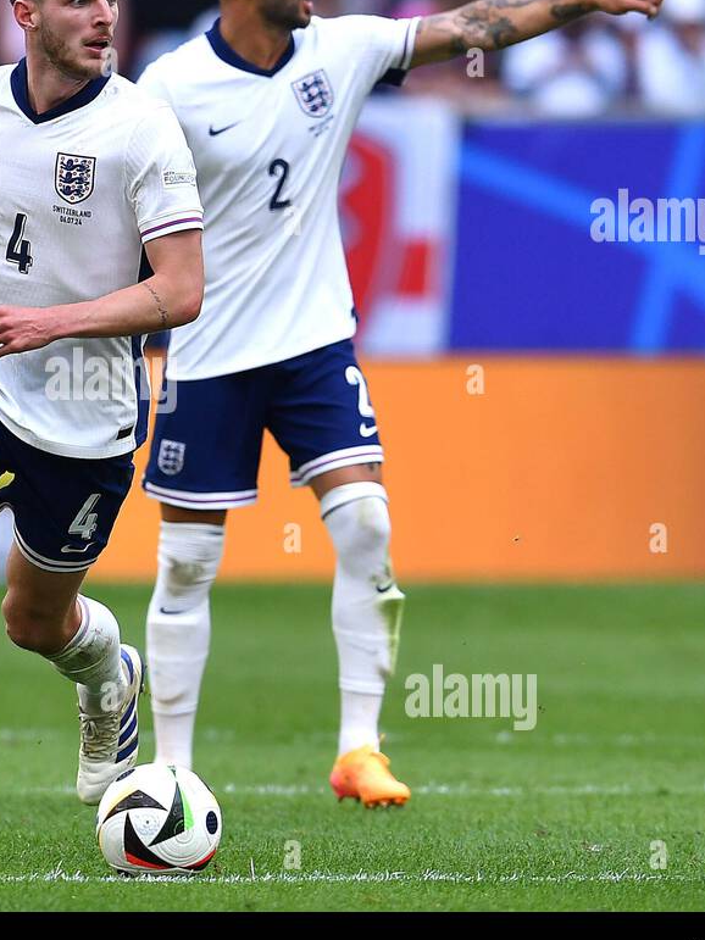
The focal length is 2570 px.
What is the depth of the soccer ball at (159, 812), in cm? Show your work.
Endpoints: (96, 818), (222, 818)
Physical size ≈ 33.9 cm
Size in the image = 222 - 96 = 126 px
Depth = focal length × physical size / size in the image = 2570 × 33.9 / 126 = 691.5 cm
